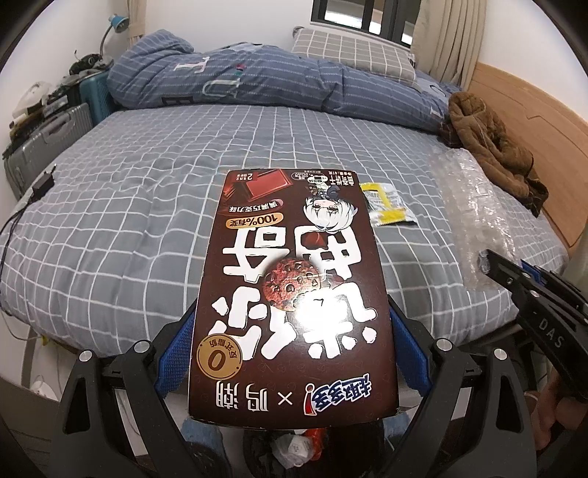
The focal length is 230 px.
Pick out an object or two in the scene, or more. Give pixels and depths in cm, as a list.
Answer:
- dark-brown cookie box [294,294]: 9.9 cm
- grey checked bed [129,206]: 28.7 cm

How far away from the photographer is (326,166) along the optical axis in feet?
1.407

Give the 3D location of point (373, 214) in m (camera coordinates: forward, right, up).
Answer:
(0.328, 0.125, 0.041)

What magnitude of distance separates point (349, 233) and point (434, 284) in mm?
220

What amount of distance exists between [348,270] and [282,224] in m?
0.042

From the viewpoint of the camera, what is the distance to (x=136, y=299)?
199mm

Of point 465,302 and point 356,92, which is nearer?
point 465,302

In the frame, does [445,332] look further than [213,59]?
No

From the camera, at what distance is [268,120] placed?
2.094 ft

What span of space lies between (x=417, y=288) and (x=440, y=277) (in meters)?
0.054

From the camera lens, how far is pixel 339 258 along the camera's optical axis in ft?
0.359

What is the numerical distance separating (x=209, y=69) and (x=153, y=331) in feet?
2.958

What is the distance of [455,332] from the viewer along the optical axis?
0.239 m

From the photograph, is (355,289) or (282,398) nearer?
(282,398)

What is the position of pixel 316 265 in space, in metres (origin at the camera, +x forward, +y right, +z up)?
(0.107, 0.012, -0.011)

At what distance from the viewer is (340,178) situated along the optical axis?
143 mm

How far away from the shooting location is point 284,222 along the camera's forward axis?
0.121m

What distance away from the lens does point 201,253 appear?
24.7 centimetres
